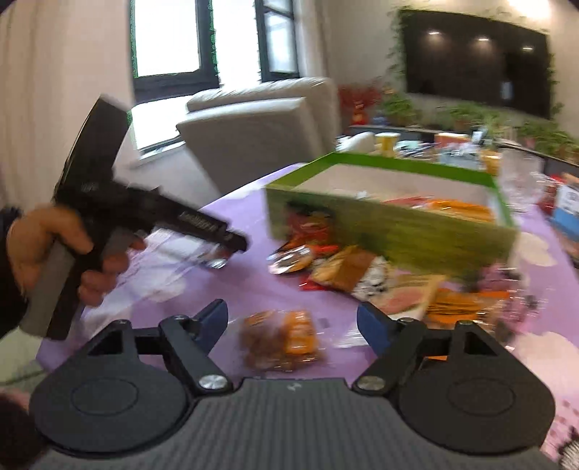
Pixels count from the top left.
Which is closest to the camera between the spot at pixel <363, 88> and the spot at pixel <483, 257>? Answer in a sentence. I'd say the spot at pixel <483, 257>.
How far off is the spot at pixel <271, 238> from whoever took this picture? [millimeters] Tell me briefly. Maybe 334mm.
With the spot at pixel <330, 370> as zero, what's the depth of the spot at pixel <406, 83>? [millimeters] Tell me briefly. Roughly 1909mm farther from the camera.
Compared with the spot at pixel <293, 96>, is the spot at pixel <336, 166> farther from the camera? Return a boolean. false
